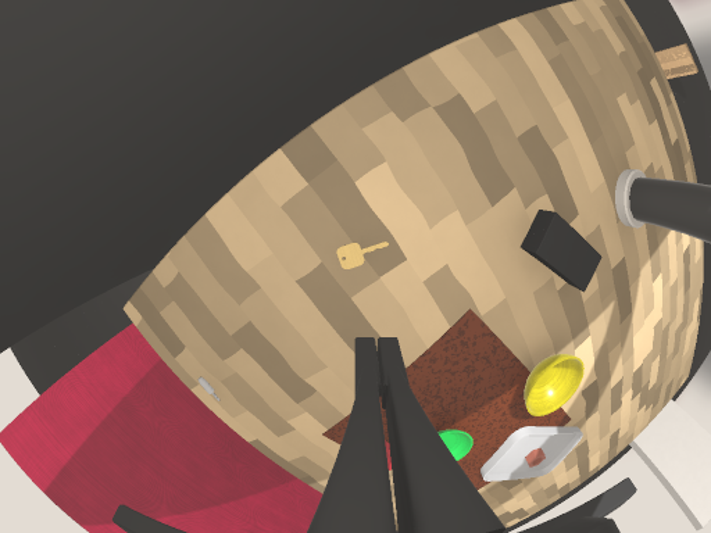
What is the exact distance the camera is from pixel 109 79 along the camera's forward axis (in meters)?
0.077

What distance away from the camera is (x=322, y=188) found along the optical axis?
0.282 m

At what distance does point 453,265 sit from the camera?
0.305 m

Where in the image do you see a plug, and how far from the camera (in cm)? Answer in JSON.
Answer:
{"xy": [207, 386], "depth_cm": 34.0}

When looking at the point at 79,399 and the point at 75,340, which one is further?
the point at 75,340

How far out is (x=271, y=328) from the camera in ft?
1.061

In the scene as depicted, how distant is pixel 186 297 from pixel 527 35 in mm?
558

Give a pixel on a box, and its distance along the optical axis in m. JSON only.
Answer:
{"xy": [561, 249], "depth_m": 0.264}

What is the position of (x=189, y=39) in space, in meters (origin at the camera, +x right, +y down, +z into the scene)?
(-0.088, -0.120, 0.096)

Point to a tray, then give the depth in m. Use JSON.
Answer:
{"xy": [521, 450], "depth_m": 0.399}

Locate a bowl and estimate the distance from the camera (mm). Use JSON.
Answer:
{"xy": [553, 383], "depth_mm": 347}

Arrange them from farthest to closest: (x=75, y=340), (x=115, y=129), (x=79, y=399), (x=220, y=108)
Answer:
(x=75, y=340), (x=79, y=399), (x=220, y=108), (x=115, y=129)

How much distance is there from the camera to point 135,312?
320 millimetres

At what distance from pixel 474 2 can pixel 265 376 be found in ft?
1.838

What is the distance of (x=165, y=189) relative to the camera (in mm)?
237

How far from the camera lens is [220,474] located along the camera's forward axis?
48.7 centimetres

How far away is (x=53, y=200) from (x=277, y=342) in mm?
282

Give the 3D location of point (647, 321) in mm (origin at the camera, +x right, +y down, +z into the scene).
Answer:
(593, 111, 340)

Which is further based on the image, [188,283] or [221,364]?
[221,364]

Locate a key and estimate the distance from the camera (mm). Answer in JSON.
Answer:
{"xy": [356, 254], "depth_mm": 298}

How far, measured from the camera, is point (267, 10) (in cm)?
11.1

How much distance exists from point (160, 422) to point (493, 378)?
66.6cm
